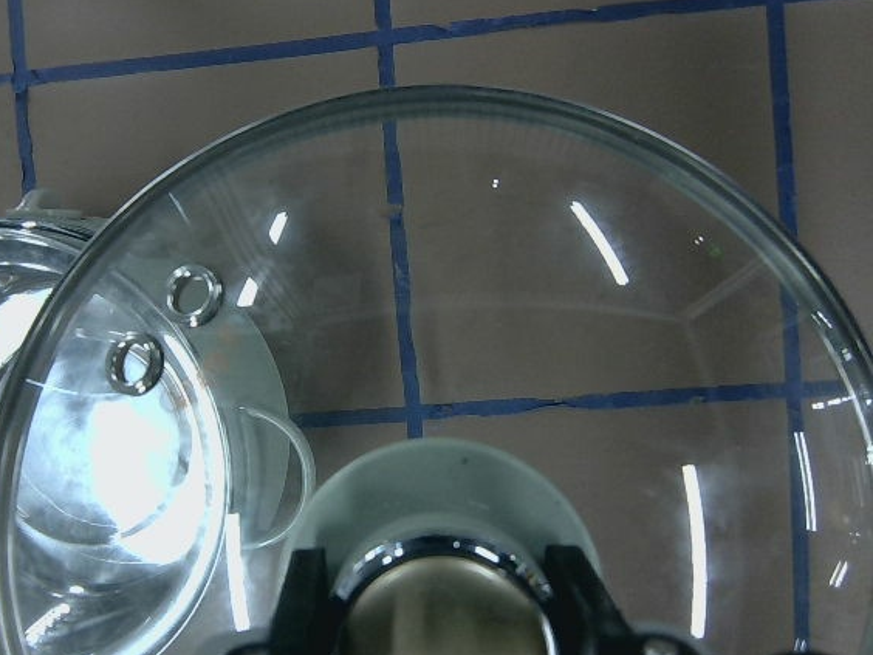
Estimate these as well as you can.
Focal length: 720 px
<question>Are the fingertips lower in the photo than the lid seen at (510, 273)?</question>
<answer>yes</answer>
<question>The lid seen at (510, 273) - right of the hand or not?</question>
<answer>yes</answer>
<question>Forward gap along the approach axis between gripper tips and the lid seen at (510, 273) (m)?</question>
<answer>0.284 metres</answer>
